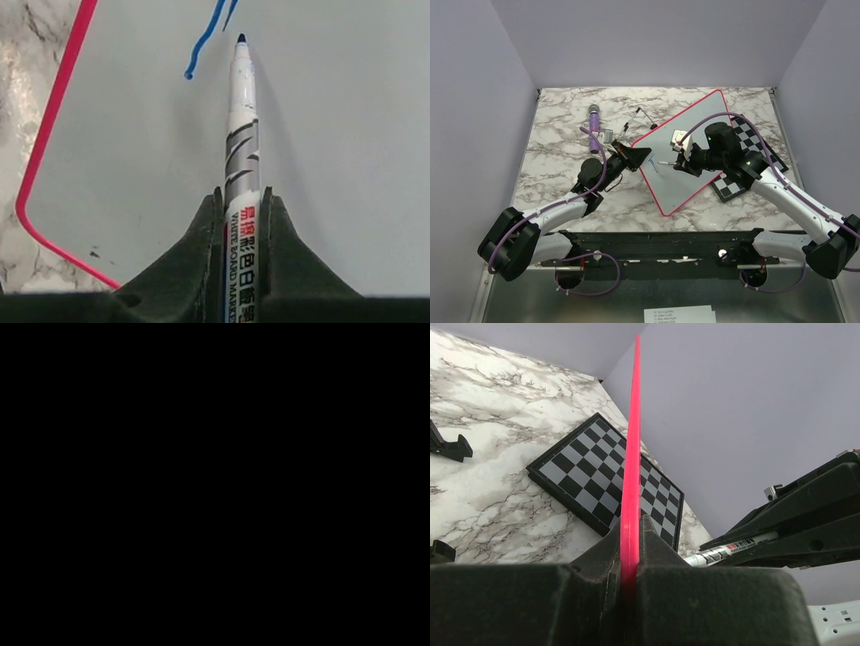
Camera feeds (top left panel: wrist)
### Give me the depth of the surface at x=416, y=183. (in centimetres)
19.3

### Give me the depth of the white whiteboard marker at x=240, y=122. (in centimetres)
14.3

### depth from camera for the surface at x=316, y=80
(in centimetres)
18.0

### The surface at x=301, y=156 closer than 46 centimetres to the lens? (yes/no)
yes

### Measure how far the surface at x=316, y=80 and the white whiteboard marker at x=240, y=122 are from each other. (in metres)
0.052

